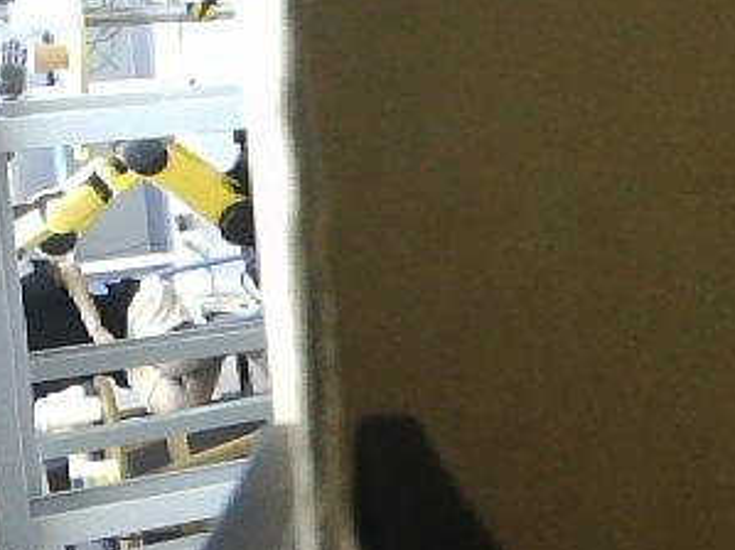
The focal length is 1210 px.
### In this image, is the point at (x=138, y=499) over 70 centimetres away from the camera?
yes

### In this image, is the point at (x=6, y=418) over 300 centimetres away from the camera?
no

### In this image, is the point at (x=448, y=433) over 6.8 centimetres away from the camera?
yes

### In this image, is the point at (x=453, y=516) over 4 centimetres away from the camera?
yes

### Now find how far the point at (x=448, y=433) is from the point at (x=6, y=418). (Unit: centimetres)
113.3

